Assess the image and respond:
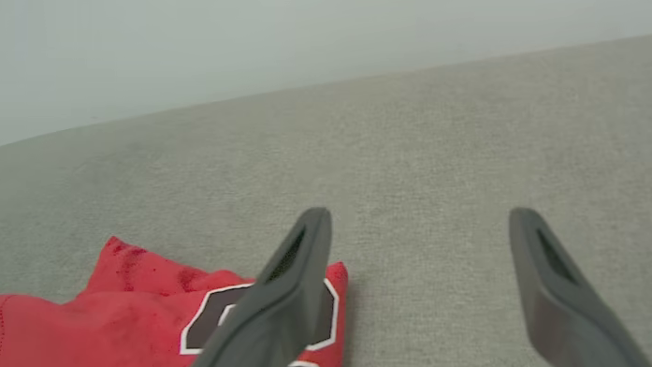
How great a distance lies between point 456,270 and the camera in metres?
0.26

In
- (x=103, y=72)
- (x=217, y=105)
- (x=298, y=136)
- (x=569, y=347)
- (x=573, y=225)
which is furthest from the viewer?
(x=103, y=72)

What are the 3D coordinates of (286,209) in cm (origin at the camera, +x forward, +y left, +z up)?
(35.8, 2.8, -1.9)

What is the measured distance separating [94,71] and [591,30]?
2.516 ft

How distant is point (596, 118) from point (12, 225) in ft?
1.74

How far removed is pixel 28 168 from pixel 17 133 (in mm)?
459

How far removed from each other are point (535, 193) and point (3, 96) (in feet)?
3.15

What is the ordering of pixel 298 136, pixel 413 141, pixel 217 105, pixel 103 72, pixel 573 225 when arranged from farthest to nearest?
pixel 103 72 → pixel 217 105 → pixel 298 136 → pixel 413 141 → pixel 573 225

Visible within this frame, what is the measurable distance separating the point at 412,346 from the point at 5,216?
0.45 meters

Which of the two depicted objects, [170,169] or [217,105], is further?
[217,105]

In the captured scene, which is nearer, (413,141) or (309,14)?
(413,141)

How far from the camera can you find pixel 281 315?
82 millimetres

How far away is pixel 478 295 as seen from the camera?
9.75 inches

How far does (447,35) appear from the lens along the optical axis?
0.62 m

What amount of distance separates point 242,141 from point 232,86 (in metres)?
0.33

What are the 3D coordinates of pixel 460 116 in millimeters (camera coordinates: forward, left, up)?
(381, -114, 58)

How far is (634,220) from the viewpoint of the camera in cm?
24.6

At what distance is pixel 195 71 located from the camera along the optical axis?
0.77m

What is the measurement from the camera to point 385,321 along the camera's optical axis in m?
0.26

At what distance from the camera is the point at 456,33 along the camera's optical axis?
0.62 meters

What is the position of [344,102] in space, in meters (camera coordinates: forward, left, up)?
(0.470, -0.020, 0.082)

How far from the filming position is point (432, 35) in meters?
0.63

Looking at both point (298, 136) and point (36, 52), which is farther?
point (36, 52)
